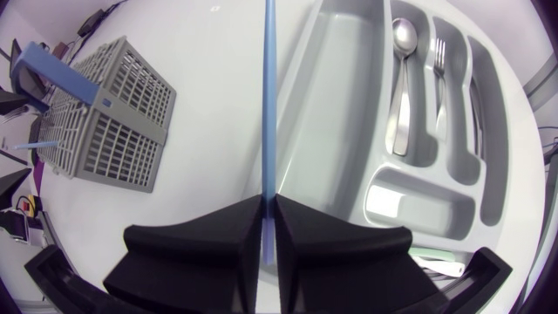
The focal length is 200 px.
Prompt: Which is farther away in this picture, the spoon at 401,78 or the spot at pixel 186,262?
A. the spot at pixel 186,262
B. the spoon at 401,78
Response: B.

